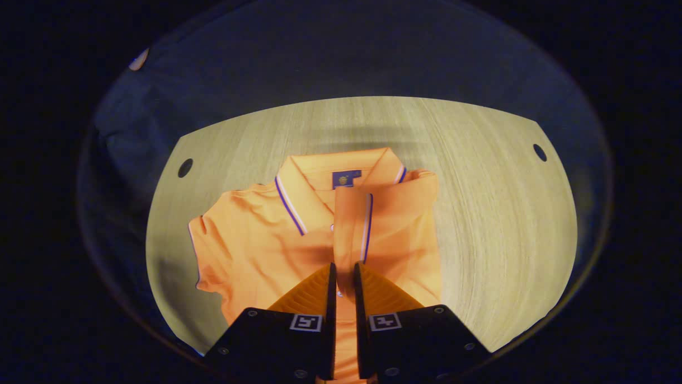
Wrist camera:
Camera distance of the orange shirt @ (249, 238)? About 0.21 metres
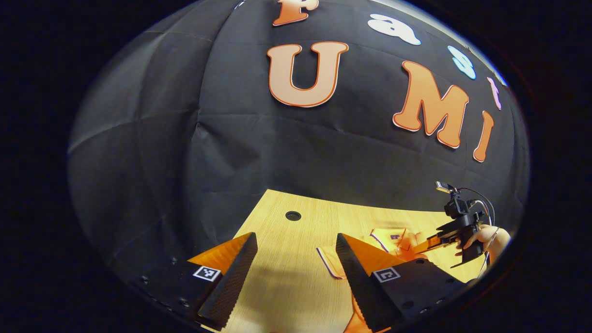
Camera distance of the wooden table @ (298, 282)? About 0.25 metres
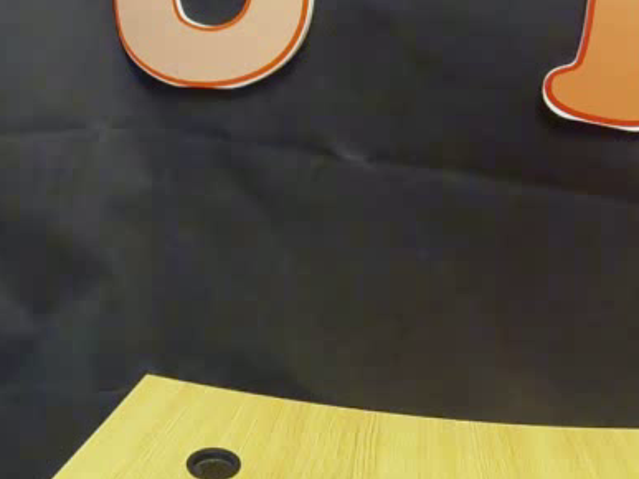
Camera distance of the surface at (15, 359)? About 0.59 metres
